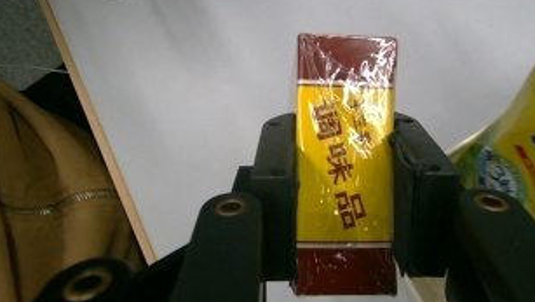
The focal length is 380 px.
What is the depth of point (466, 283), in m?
0.07
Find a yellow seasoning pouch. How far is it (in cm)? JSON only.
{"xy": [347, 61], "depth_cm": 9.6}
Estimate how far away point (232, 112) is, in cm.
32.8
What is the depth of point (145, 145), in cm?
32.6
